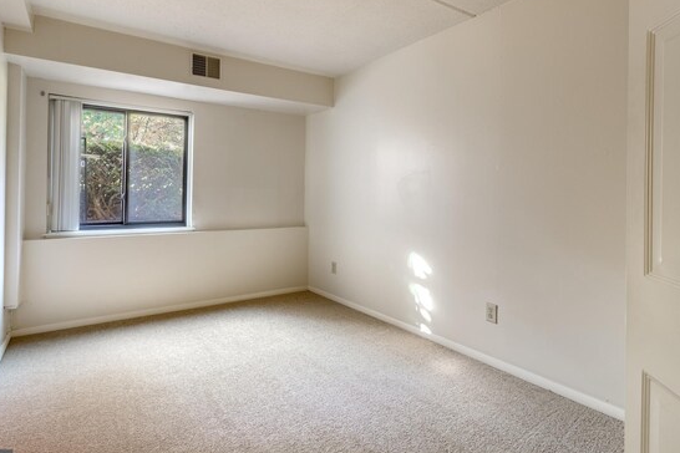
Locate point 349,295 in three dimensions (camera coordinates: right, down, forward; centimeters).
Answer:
(9, 73, 420)

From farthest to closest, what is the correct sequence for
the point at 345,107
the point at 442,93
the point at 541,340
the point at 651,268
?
the point at 345,107, the point at 442,93, the point at 541,340, the point at 651,268

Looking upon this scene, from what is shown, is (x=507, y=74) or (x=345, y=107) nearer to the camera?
(x=507, y=74)

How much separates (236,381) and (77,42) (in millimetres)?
2734

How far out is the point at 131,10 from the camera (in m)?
2.68

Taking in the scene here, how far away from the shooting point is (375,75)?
3.71 metres

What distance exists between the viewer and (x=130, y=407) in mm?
2155

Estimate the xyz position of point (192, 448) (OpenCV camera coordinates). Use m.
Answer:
(-0.68, 1.03, 1.83)

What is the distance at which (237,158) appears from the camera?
433 cm

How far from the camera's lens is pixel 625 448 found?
111 centimetres

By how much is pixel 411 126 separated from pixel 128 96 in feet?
8.79

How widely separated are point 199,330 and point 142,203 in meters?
1.47

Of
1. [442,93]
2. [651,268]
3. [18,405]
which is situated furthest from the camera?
[442,93]

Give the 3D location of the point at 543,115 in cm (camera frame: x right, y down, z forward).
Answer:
(126, -69, 246)

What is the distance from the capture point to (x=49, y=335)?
10.4ft

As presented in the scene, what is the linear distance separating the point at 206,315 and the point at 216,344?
78 centimetres

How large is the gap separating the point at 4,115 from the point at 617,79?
3.89 meters

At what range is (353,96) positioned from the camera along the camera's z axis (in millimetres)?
4008

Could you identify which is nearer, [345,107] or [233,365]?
[233,365]

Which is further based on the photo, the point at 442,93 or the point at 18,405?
the point at 442,93

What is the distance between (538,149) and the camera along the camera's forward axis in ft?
8.20

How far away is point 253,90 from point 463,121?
6.58 ft

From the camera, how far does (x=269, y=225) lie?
4.63m
